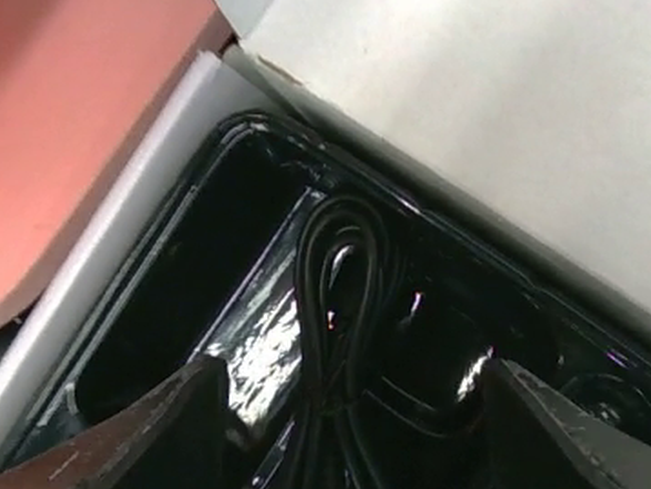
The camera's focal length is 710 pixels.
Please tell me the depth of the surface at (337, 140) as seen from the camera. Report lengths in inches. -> Around 7.7 inches
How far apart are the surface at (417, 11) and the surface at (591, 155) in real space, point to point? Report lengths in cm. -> Around 5.3 centimetres
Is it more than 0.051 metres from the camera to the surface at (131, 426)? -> Yes
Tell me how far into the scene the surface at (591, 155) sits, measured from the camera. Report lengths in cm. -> Around 15.4 centimetres
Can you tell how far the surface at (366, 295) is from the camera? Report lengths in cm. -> Around 17.9 centimetres
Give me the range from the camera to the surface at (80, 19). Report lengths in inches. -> Around 9.3 inches
